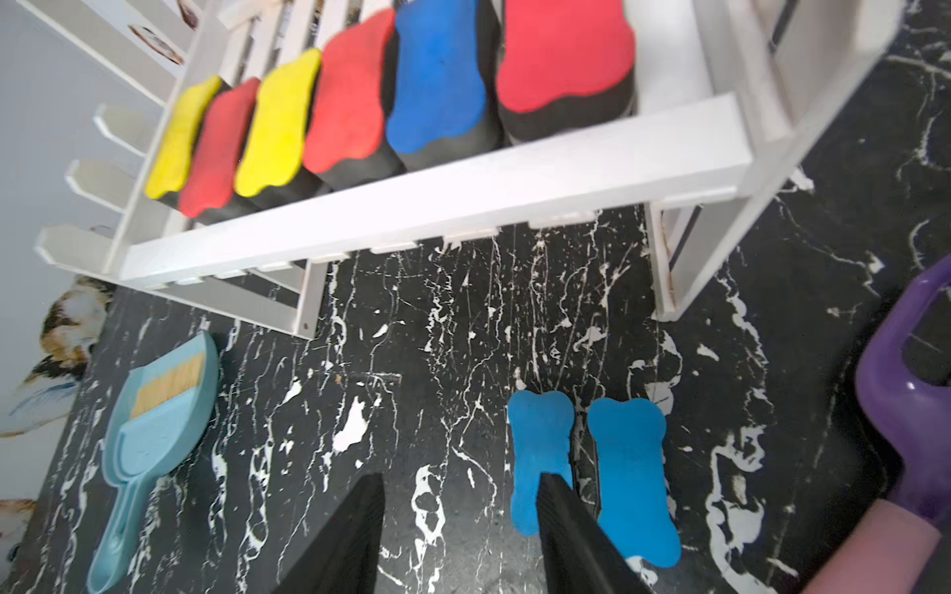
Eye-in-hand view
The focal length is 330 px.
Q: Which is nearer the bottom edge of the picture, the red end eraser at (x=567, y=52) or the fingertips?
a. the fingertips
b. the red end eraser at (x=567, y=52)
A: a
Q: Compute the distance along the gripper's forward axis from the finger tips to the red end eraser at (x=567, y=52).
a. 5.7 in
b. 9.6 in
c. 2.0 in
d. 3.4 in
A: c
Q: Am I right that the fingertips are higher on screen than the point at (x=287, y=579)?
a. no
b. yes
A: b
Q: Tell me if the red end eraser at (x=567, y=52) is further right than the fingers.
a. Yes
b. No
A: a
